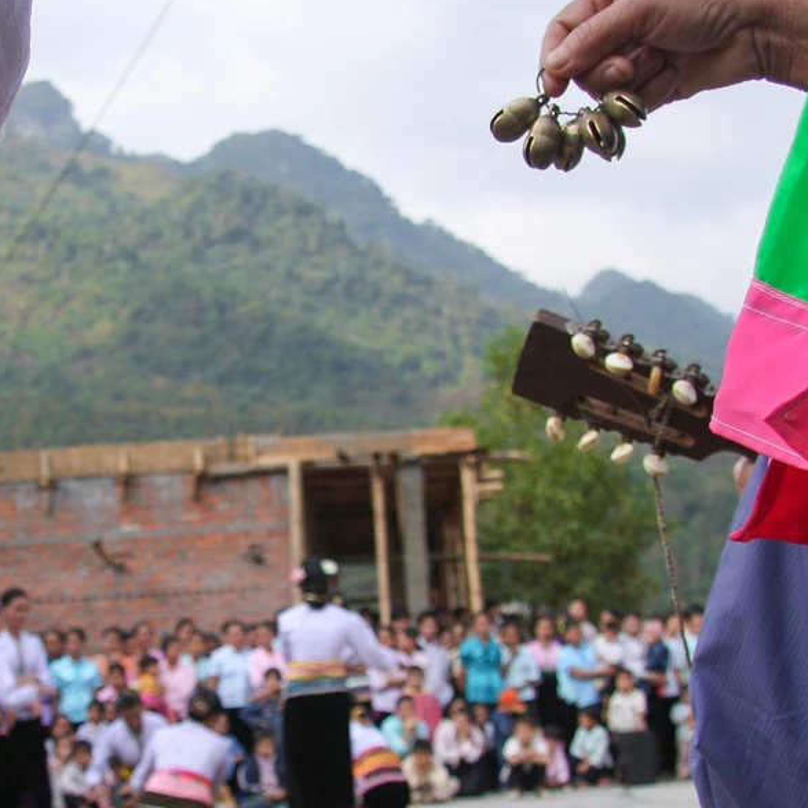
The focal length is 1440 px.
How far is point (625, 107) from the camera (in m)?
1.689
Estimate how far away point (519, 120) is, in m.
1.762
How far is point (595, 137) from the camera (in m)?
1.717
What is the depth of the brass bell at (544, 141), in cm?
176.5
